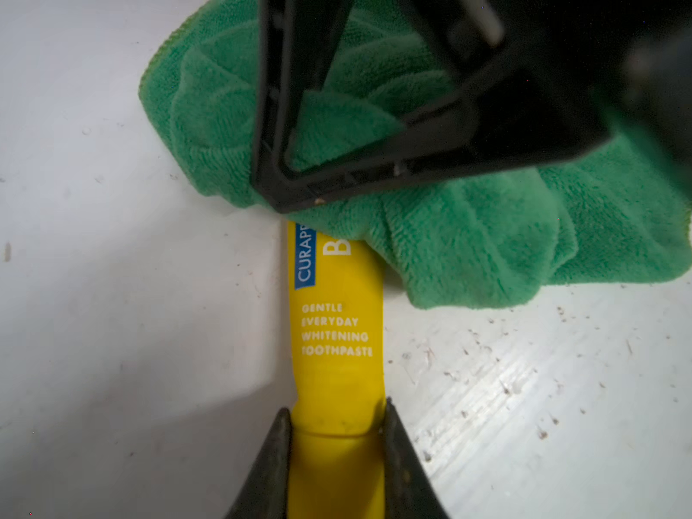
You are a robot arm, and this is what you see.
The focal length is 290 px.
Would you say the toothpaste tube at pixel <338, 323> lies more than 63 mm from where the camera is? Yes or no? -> Yes.
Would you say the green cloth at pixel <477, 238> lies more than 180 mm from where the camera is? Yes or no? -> No.
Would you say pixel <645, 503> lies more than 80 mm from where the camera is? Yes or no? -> Yes.
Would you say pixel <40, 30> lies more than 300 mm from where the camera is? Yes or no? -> No.
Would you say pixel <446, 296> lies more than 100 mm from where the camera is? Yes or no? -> No.
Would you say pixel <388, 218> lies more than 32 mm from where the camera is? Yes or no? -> Yes.
